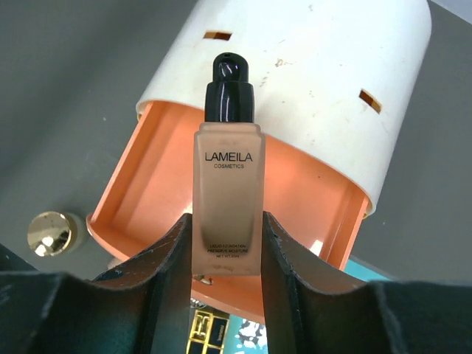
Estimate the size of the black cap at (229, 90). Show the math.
Real size ≈ 3.3 cm
Edge pixels: (229, 52), (229, 122)
Size in pixels = 122 - 52 = 70 px
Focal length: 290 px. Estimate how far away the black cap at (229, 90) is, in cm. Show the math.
Depth = focal length · real size / size in pixels = 290 · 3.3 / 70 = 13.7 cm
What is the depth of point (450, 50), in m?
0.482
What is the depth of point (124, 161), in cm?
22.1
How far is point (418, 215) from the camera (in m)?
0.435
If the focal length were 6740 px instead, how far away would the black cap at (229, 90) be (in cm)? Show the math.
Depth = focal length · real size / size in pixels = 6740 · 3.3 / 70 = 317.7 cm
